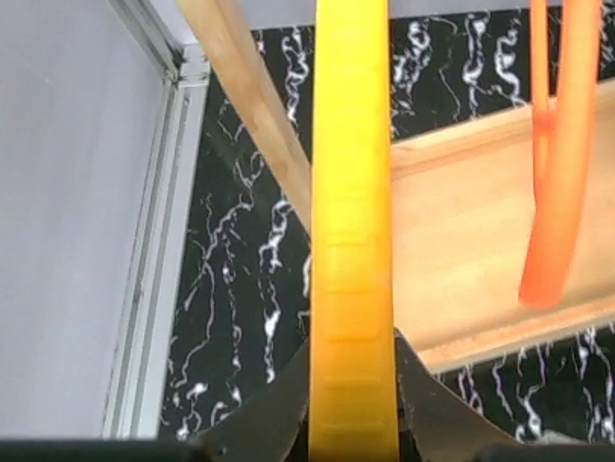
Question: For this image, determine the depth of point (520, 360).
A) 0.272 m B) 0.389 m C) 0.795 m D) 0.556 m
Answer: D)

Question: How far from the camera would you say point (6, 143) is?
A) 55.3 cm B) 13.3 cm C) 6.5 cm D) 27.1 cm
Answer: A)

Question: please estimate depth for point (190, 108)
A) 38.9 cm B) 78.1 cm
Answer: B)

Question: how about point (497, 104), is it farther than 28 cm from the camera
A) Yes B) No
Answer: A)

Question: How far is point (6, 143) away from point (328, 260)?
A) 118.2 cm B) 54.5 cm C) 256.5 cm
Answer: B)

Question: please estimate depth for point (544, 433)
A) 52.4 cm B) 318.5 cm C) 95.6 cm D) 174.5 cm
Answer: A)

